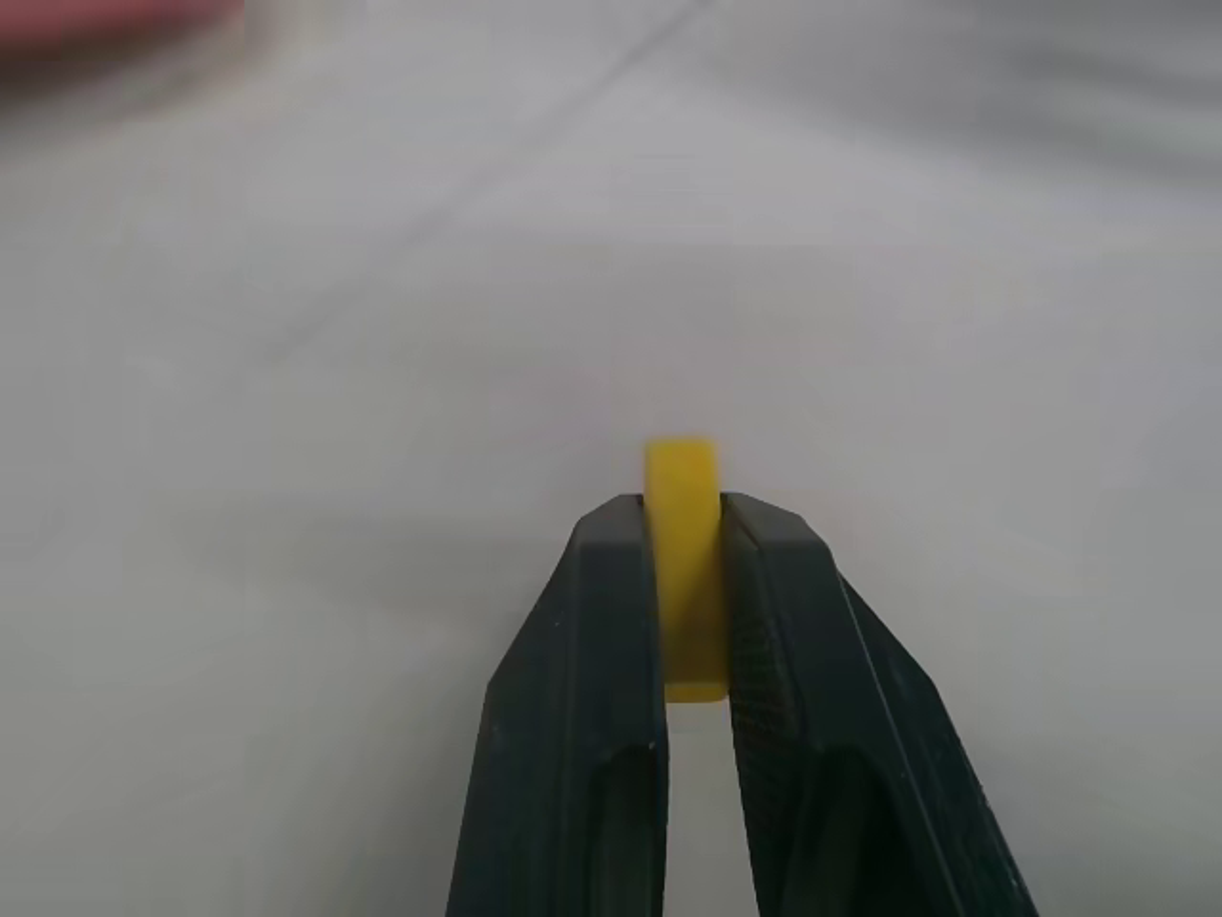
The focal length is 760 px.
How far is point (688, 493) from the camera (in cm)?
9.1
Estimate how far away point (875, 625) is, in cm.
6.9
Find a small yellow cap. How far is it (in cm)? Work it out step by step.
Location: (684, 553)
Endpoints: (680, 437), (689, 701)
Size in pixels = sqrt((689 - 680)^2 + (701 - 437)^2) = 264 px
Real size ≈ 3.1 cm
Distance from the camera = focal length * real size / size in pixels = 760 * 3.1 / 264 = 8.9 cm
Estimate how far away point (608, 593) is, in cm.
7.1
